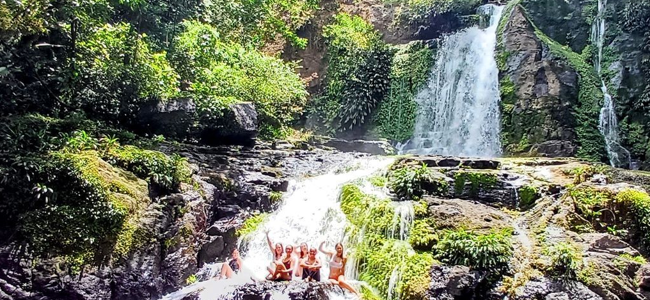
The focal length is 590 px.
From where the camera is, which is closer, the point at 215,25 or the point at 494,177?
the point at 494,177

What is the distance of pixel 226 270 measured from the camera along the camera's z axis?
11.6m

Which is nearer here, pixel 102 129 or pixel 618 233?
pixel 618 233

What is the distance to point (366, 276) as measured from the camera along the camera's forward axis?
11299mm

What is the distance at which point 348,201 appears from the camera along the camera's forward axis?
13515 mm

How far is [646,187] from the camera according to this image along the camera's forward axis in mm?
12447

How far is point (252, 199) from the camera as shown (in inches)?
575

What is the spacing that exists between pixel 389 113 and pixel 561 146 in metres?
7.30

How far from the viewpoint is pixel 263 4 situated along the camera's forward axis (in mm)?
23765

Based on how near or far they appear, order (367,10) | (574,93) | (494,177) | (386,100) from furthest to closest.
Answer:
(367,10) → (386,100) → (574,93) → (494,177)

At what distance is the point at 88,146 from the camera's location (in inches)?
539

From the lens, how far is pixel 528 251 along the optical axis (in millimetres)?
10314

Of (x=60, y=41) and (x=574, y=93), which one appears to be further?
(x=574, y=93)

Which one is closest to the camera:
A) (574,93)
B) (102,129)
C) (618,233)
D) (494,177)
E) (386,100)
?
(618,233)

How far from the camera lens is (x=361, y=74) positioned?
83.5ft

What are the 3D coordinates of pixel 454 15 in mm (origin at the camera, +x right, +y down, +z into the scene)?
(5552, -5702, 25502)

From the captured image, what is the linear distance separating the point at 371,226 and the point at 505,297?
346 centimetres

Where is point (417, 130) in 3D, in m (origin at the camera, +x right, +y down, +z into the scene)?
(3.70, -0.73, 23.47)

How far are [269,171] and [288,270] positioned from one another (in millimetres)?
5392

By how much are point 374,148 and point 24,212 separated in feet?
47.4

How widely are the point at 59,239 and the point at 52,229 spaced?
246mm

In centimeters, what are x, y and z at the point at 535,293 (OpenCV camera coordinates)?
(334, 228, 907)

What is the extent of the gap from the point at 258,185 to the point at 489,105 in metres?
10.6
